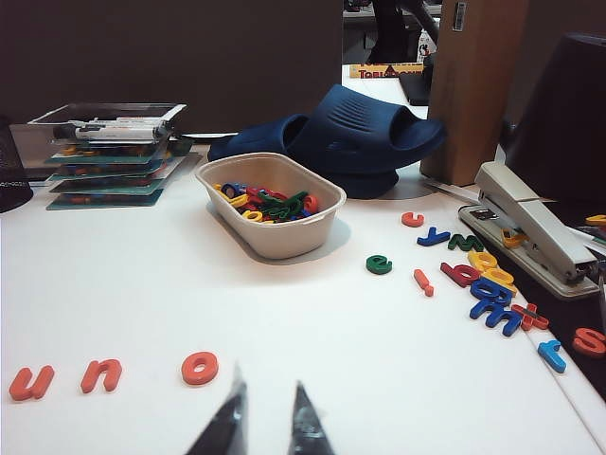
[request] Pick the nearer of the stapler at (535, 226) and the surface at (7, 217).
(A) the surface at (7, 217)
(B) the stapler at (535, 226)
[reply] B
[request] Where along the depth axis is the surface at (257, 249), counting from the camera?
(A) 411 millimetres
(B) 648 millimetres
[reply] A
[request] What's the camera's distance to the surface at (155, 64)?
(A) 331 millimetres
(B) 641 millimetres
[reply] B
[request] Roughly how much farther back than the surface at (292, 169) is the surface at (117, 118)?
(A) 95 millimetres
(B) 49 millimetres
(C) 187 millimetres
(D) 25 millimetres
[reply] A
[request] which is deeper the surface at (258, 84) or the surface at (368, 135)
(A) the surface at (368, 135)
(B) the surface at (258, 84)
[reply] B
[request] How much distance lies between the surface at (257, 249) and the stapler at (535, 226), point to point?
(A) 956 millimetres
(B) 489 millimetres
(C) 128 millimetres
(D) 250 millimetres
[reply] D
